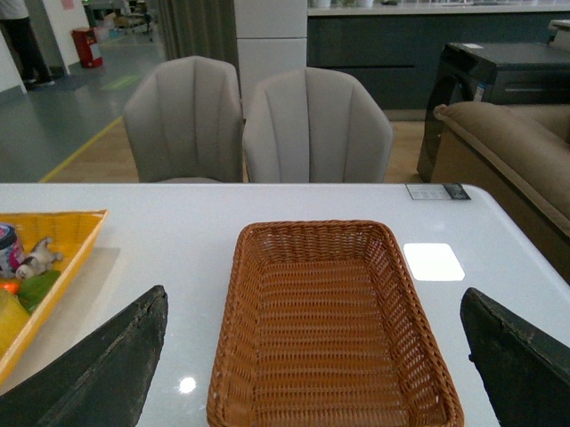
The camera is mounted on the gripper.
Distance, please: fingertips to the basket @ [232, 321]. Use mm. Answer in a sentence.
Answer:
That's about 345 millimeters.
